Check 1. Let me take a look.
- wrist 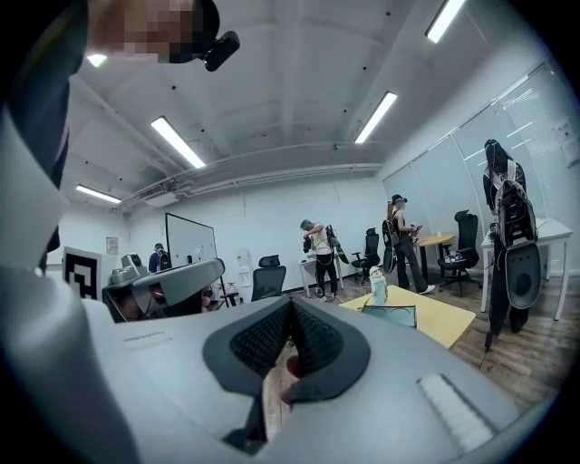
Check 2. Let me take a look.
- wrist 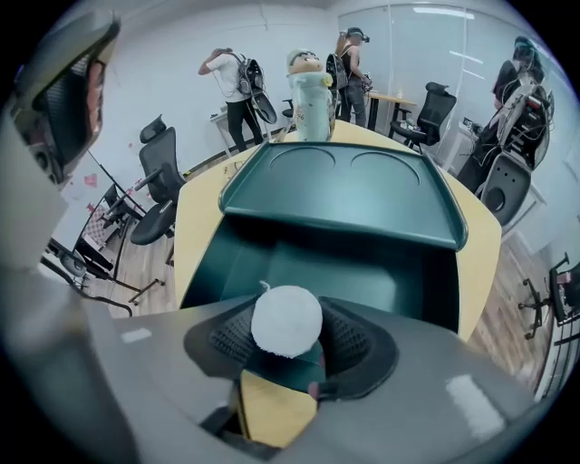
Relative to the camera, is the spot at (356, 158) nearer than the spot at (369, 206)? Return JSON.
{"value": false}
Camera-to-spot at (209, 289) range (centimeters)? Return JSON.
{"value_cm": 12}
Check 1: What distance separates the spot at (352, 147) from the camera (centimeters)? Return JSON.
{"value_cm": 281}
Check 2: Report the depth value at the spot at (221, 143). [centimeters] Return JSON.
{"value_cm": 197}
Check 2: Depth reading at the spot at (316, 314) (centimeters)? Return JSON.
{"value_cm": 8}
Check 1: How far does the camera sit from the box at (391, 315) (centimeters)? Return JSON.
{"value_cm": 41}
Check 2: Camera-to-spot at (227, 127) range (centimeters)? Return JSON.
{"value_cm": 180}
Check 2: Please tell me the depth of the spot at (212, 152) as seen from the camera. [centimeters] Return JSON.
{"value_cm": 200}
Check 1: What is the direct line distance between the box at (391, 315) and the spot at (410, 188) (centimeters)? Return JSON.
{"value_cm": 301}
